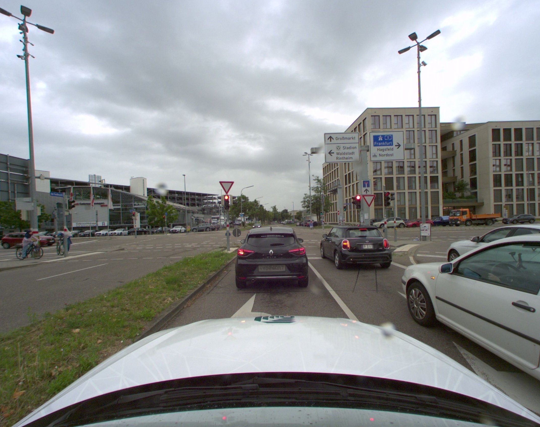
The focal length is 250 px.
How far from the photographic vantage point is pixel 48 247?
907 inches

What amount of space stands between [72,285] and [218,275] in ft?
12.3

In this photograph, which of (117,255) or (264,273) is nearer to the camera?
(264,273)

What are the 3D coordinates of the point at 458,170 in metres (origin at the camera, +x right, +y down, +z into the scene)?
(51.07, -11.23, 66.90)

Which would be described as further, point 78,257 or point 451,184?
point 451,184

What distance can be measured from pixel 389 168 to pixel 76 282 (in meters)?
60.7

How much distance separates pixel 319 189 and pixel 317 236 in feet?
114

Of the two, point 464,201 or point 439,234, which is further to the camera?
point 464,201

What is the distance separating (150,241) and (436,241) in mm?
25505

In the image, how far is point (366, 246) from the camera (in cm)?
761

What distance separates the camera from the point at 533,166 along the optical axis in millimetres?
57934

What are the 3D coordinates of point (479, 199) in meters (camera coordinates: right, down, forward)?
(51.57, -3.26, 60.53)

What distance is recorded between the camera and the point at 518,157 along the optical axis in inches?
2273

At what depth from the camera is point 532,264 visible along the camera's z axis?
6.93 ft

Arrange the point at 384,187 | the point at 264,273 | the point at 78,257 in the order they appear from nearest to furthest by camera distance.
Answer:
the point at 264,273 < the point at 78,257 < the point at 384,187

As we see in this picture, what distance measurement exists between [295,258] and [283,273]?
1.42 feet

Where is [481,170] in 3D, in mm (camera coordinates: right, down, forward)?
(51395, -10248, 59952)

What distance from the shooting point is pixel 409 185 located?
5633 centimetres

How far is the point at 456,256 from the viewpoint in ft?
9.77

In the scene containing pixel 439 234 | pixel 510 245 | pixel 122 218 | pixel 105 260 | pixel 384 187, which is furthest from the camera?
pixel 122 218

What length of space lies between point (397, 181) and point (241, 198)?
118 feet

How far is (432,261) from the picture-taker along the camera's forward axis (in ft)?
11.9

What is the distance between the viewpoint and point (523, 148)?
190 ft
